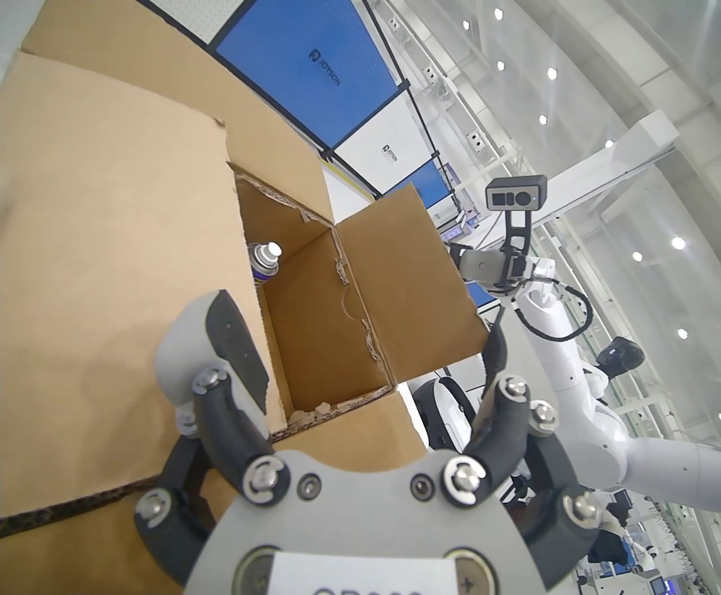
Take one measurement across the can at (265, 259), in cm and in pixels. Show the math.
Actual size: about 4.2 cm
Edges: (263, 244), (269, 279)
Size in the image = sqrt((269 - 263)^2 + (279 - 244)^2) = 36 px
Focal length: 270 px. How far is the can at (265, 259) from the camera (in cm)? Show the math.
Distance = focal length * actual size / size in the image = 270 * 4.2 / 36 = 31.5 cm
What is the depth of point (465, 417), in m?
1.91
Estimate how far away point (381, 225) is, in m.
0.36
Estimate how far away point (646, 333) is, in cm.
640.6
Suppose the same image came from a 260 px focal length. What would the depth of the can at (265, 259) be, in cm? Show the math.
Distance = focal length * actual size / size in the image = 260 * 4.2 / 36 = 30.3 cm
